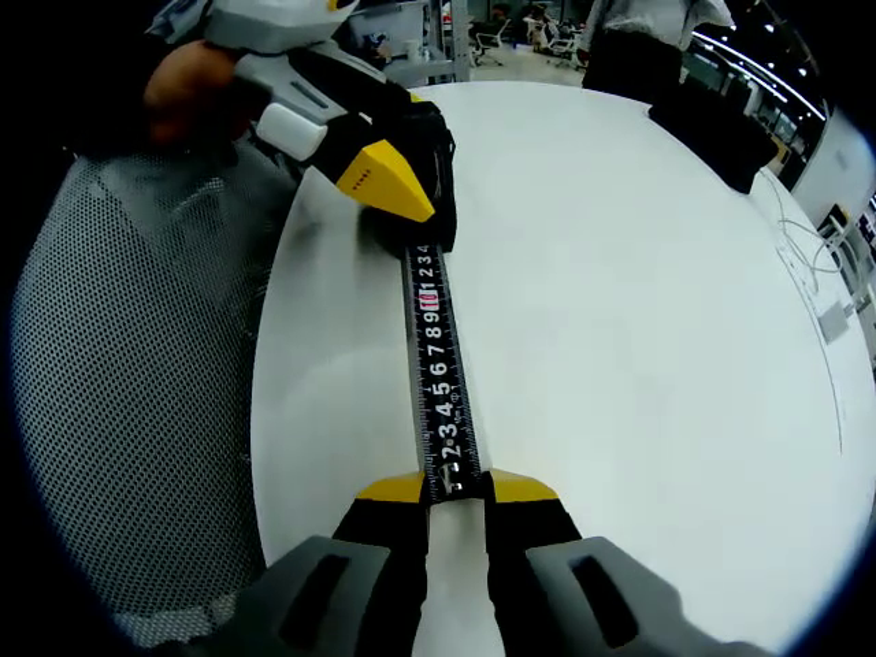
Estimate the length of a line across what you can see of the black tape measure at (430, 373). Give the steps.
True size ≈ 2.3 cm
Opposite edges: (412, 377), (461, 368)
Apparent size = √((461 - 412)² + (377 - 368)²) = 50 px
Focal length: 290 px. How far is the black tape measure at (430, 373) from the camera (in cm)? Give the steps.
Distance = focal length × true size / apparent size = 290 × 2.3 / 50 = 13.3 cm
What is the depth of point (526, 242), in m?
0.184
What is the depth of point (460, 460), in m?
0.116
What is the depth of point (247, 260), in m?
0.190
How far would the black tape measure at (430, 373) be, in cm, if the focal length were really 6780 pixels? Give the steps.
Distance = focal length × true size / apparent size = 6780 × 2.3 / 50 = 311.9 cm
